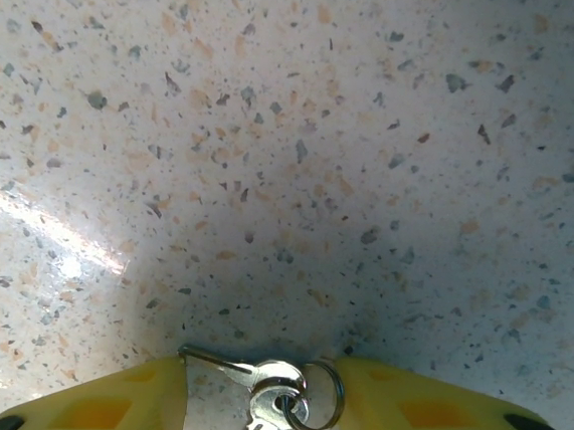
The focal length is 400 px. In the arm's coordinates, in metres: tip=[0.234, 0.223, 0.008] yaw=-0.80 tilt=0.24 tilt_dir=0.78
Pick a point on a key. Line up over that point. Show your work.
Key: at (257, 425)
Where the gripper would land: (259, 374)
Offset right in the image ≈ -0.001 m
Offset up in the image ≈ -0.014 m
Image right, in the arm's axes = (cos(yaw), sin(yaw)) = (cos(-0.80), sin(-0.80)) = (0.697, -0.717)
Image up, in the arm's axes = (-sin(yaw), cos(yaw)) = (0.717, 0.697)
Move = offset right * image right + offset up * image up = -0.001 * (0.697, -0.717) + (-0.014) * (0.717, 0.697) = (-0.011, -0.009) m
Target = tip + move = (0.234, 0.223) + (-0.011, -0.009) = (0.223, 0.214) m
Distance to move = sqrt((-0.011)^2 + (-0.009)^2) = 0.014 m
Lined up already (within 0.02 m)? 0.014 < 0.02, so yes
